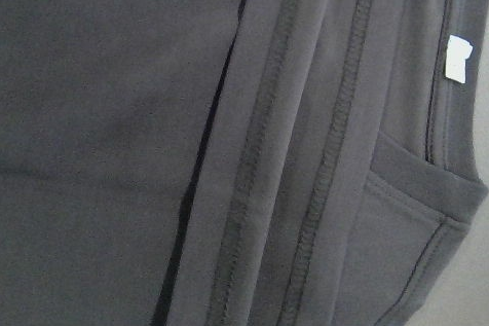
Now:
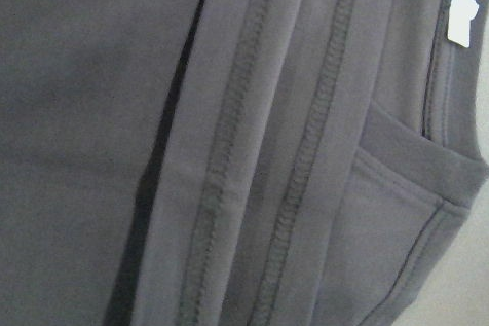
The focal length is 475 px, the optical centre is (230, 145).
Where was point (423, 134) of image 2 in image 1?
[427, 159]
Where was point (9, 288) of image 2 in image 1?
[81, 289]
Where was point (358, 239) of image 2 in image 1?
[370, 250]
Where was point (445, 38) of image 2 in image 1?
[443, 76]
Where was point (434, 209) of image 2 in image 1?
[437, 224]
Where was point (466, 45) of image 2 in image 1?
[463, 81]
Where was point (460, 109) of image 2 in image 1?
[459, 136]
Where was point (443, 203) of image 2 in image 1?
[445, 219]
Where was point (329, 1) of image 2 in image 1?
[341, 48]
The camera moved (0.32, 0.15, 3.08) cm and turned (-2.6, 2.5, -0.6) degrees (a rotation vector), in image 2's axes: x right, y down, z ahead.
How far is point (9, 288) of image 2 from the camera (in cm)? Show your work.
Match in image 1: (81, 289)
Lens distortion: small
With the camera's turn undone = (81, 289) rotated by (2.6, -2.5, 0.6) degrees = (59, 266)
Shift in x = 59 - 9 = 50 px
Pixels from centre = 59 - 230 = -171 px
Depth = (focal length · move right - pixels from centre · move ahead) / shift = (475 · 0.32 - (-171) · 3.08) / 50 = (152 - (-526.68)) / 50 = 678.68 / 50 = 13.6 cm
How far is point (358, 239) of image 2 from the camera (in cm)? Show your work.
Match in image 1: (370, 250)
Lens distortion: small
With the camera's turn undone = (370, 250) rotated by (2.6, -2.5, 0.6) degrees = (346, 228)
Shift in x = 346 - 358 = -12 px
Pixels from centre = 346 - 230 = 116 px
Depth = (focal length · move right - pixels from centre · move ahead) / shift = (475 · 0.32 - 116 · 3.08) / (-12) = (152 - 357.28) / (-12) = -205.28 / (-12) = 17.1 cm
